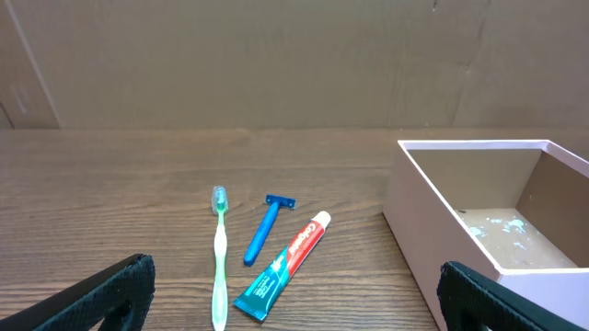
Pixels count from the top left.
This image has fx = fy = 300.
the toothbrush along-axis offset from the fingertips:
242 millimetres
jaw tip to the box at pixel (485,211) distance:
389 millimetres
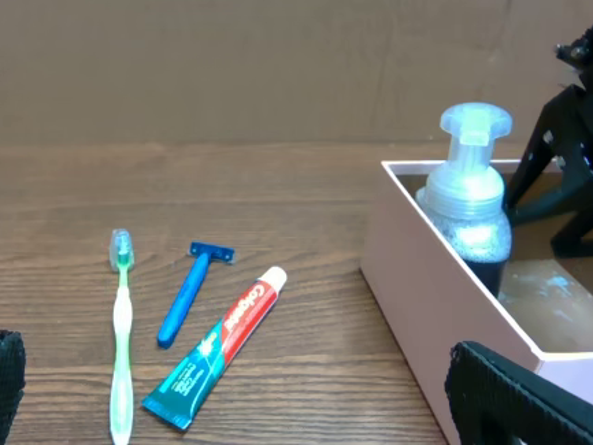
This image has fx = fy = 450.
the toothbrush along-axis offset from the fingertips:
242 millimetres
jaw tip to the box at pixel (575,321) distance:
361 millimetres
